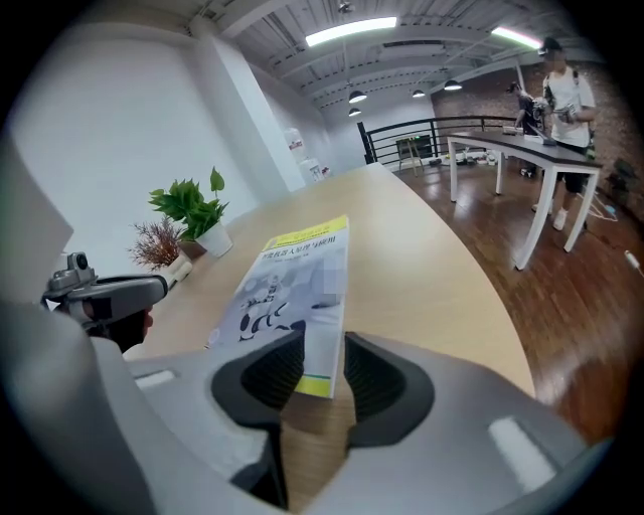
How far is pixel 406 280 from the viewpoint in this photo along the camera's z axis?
0.492ft

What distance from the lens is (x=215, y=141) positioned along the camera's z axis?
86.3 cm

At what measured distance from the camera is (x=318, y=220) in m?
0.347

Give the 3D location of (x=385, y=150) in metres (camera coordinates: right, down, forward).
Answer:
(1.606, -2.791, 3.352)

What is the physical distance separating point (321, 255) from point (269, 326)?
0.114m

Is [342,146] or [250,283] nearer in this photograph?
[250,283]

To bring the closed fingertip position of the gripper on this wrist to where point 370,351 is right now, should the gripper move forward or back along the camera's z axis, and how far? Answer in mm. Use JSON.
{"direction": "back", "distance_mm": 32}

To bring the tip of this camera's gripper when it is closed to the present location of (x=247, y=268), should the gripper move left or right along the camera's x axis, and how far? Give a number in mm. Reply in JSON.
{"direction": "left", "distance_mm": 164}

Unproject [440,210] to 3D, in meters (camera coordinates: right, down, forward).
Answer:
(1.254, -0.495, 1.377)

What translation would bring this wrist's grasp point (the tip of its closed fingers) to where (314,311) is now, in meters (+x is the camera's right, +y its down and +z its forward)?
(-0.004, 0.003, 0.042)

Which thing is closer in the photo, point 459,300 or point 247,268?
point 459,300

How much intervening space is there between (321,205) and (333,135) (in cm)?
565.3

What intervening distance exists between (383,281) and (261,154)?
147.5 centimetres

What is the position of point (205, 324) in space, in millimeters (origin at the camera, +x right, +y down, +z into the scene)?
(-214, 123, 217)

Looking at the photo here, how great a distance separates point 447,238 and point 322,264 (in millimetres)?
171

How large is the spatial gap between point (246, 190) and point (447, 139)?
4.543 m

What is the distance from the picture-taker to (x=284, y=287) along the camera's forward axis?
7.62 inches

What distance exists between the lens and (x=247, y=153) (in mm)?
1104

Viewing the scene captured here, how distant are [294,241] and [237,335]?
18.2cm

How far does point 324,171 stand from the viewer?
3130 millimetres

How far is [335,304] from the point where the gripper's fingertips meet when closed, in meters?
0.043

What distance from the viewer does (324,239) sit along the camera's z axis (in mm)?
242

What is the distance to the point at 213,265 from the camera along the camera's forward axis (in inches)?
16.97

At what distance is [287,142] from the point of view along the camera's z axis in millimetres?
1606

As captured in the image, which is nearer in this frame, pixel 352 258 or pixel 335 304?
pixel 335 304

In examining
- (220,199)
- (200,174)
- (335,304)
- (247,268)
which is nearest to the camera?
(335,304)

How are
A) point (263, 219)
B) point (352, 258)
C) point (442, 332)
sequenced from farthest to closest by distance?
point (263, 219) → point (352, 258) → point (442, 332)
